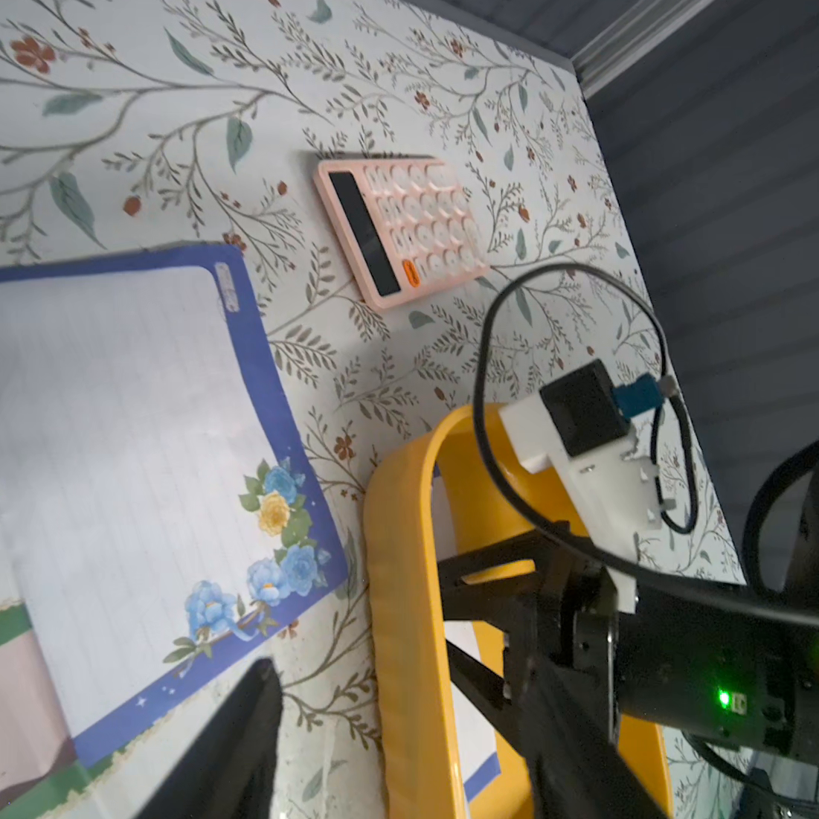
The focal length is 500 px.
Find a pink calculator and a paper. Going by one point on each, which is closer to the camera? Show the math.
Pink calculator: at (396, 203), depth ≈ 31.8 cm
Paper: at (172, 544), depth ≈ 20.7 cm
Comparison: 20.7 < 31.8
Closer: paper
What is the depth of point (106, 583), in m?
0.188
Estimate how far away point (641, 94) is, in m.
0.628
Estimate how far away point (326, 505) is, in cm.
25.6
